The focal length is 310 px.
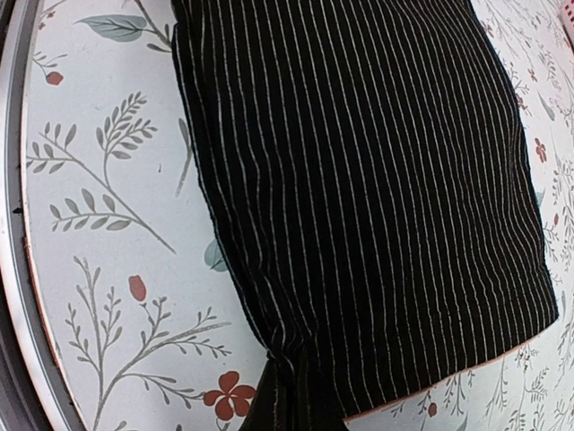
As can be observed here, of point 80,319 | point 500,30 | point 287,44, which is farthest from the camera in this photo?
point 500,30

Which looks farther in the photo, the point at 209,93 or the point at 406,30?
the point at 406,30

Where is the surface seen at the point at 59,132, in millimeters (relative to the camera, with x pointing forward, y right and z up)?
(86, -83, 29)

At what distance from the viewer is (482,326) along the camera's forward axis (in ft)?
0.348

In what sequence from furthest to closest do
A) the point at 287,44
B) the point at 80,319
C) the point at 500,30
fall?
1. the point at 500,30
2. the point at 287,44
3. the point at 80,319

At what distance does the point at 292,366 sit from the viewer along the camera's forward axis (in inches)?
3.53

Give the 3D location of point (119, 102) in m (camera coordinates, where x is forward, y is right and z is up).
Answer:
(0.093, -0.061, 0.040)

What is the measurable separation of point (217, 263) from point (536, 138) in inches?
8.29

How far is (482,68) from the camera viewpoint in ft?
0.420

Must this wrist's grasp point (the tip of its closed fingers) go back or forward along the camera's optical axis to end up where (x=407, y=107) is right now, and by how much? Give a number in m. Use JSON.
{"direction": "forward", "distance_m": 0.021}

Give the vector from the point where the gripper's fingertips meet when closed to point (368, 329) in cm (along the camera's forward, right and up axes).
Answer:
(0.7, 2.7, 1.2)

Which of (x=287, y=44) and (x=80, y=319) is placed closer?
(x=80, y=319)

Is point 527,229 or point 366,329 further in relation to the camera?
point 527,229

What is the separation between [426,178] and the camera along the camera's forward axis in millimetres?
112

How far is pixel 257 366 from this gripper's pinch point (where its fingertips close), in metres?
0.012

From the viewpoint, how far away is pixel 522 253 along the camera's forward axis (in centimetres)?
11.8

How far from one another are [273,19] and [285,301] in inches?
4.22

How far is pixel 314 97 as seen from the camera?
10.7cm

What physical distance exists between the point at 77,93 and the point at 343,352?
0.442 feet

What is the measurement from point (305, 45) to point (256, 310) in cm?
10.0

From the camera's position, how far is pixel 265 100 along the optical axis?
0.103 m

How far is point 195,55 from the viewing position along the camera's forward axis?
10.0 cm

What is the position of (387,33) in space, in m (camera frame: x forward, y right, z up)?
(0.117, 0.044, 0.081)

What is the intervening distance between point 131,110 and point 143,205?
0.035 metres

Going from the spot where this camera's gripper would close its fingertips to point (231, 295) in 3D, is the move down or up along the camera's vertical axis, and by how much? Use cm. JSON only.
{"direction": "up", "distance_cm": 2.5}

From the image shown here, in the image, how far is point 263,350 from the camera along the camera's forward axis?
9.7 cm

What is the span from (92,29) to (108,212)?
0.078 metres
